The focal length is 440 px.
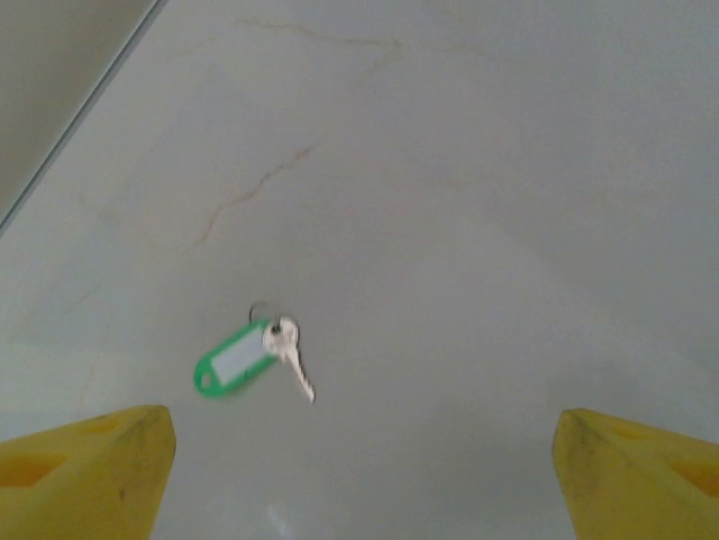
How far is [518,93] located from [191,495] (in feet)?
0.776

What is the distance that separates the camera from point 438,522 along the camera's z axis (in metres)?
0.160

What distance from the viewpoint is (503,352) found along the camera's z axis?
0.165m

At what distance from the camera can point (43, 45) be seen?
379 millimetres

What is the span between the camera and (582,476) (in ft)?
0.275

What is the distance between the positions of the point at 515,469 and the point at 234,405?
0.420 feet

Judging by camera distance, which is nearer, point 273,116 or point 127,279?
point 273,116

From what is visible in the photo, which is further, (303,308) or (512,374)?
(303,308)

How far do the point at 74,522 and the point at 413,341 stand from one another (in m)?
0.133

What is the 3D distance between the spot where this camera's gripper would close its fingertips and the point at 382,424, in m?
0.089

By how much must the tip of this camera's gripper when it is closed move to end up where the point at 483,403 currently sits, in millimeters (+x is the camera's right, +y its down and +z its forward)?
(46, 16, 70)

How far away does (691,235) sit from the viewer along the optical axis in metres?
0.148

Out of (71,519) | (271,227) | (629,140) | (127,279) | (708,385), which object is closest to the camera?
(71,519)

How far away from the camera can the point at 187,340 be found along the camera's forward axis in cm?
23.4

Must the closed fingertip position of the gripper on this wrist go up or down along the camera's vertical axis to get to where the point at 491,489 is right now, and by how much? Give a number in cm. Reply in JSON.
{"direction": "down", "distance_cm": 4.4}

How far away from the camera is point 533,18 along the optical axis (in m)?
0.193

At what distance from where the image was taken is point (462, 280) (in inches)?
7.02

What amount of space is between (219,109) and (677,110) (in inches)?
9.18

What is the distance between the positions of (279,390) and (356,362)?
1.62 inches

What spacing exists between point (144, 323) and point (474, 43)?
228mm

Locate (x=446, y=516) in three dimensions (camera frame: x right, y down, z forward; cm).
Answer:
(3.2, 9.0, 15.9)

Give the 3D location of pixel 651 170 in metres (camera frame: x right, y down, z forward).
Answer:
(0.106, -0.036, 0.158)

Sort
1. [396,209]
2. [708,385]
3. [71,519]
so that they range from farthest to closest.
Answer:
[396,209]
[708,385]
[71,519]

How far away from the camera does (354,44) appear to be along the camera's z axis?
0.771 feet

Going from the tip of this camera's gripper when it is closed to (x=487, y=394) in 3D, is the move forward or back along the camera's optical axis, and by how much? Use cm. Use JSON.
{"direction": "forward", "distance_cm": 7.0}

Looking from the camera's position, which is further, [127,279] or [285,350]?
[127,279]

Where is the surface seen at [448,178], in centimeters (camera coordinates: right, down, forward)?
(4.0, -4.0, 19.2)
